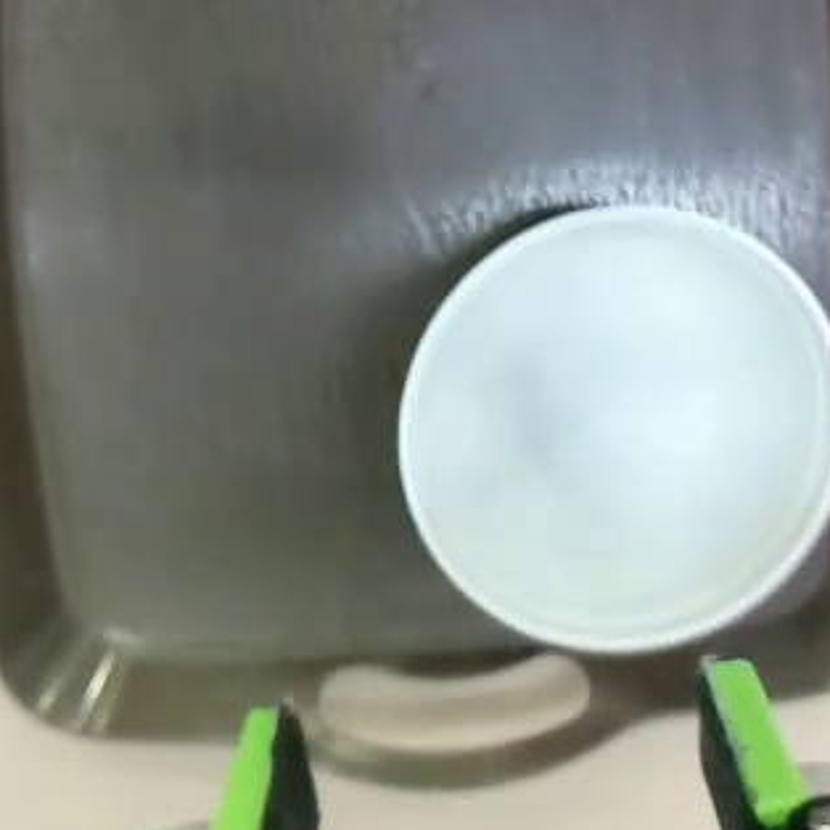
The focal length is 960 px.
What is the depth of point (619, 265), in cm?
24.9
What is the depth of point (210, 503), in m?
0.285
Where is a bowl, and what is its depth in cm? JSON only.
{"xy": [625, 424], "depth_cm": 27.8}
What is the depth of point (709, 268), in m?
0.237
